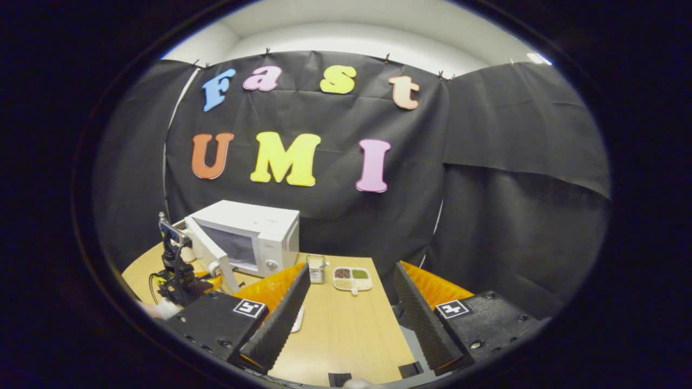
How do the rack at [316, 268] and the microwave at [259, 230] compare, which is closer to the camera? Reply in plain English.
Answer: The microwave is nearer the lens.
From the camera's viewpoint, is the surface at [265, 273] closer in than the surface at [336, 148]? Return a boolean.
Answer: True
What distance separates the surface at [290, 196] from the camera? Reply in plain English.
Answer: That's 0.911 metres.
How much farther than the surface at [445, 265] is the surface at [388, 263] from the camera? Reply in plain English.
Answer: 0.219 metres farther.
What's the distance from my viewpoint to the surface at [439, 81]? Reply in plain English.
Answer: The depth is 0.796 metres.
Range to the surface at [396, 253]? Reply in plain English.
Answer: About 1.011 metres from the camera.
